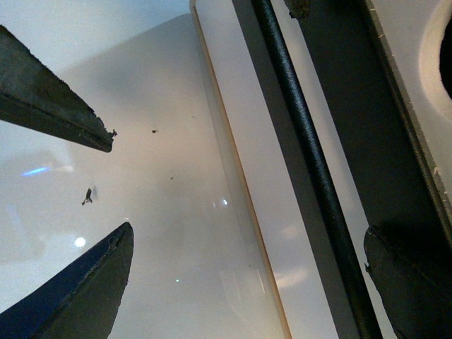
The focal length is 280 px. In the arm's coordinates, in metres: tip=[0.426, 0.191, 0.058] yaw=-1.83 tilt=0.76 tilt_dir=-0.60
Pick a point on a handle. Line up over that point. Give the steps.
Handle: at (304, 141)
Going straight down, the gripper lands at: (183, 229)
Error right in the image ≈ 0.007 m
Error up in the image ≈ 0.029 m
Image right, in the arm's axes = (cos(yaw), sin(yaw)) = (cos(-1.83), sin(-1.83)) = (-0.256, -0.967)
Image up, in the arm's axes = (-sin(yaw), cos(yaw)) = (0.967, -0.256)
Move = error right · image right + error up · image up = 0.007 · (-0.256, -0.967) + 0.029 · (0.967, -0.256) = (0.026, -0.014) m
Target = tip + move = (0.426, 0.191) + (0.026, -0.014) = (0.452, 0.177) m
Distance to move = √(0.026² + (-0.014)²) = 0.030 m
Lined up already (within 0.02 m)? 0.030 ≥ 0.02, so no
